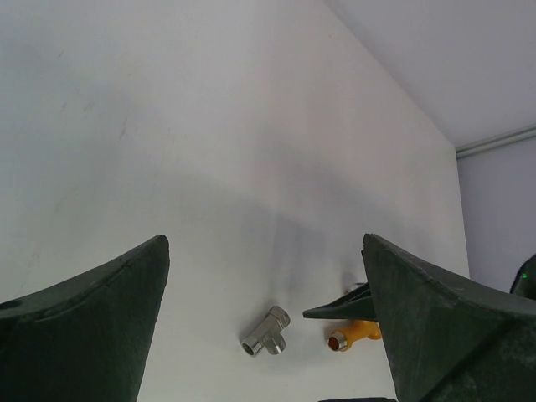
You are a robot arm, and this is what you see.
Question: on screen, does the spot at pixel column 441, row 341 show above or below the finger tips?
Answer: Below.

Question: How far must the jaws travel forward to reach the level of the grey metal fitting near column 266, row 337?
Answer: Approx. 1.0 in.

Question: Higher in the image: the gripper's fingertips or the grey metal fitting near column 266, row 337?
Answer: The gripper's fingertips.

